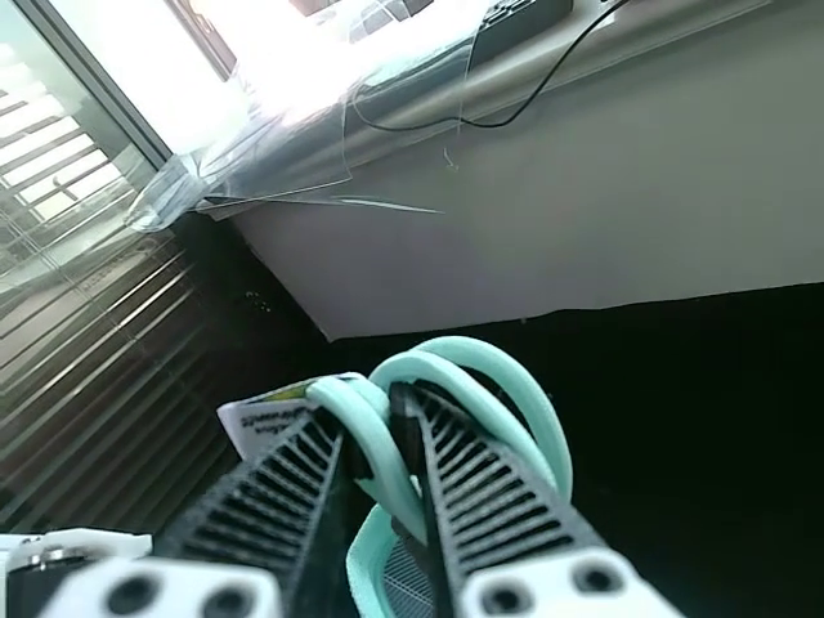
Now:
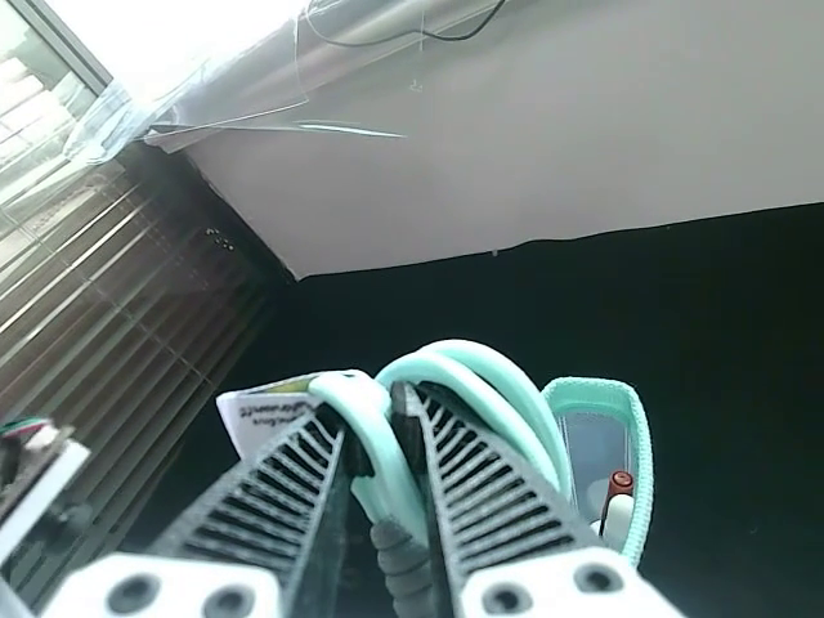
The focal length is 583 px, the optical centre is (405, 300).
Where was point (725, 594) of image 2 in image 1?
out of view
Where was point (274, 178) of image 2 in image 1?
[314, 245]
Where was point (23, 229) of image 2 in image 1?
[78, 289]
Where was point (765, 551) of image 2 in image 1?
out of view
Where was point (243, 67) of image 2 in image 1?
[293, 147]
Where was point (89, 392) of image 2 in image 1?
[126, 447]
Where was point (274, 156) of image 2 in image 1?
[315, 225]
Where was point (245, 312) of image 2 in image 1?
[277, 372]
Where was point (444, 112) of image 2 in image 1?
[478, 189]
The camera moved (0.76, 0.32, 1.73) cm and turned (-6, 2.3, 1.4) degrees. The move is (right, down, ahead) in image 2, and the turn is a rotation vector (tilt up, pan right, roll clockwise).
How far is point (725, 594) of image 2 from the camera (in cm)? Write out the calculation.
In image 1: out of view, so can't triangulate
Depth by eye ≈ 33.5 cm
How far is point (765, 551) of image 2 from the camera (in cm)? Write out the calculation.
In image 1: out of view, so can't triangulate
Depth by eye ≈ 33.8 cm
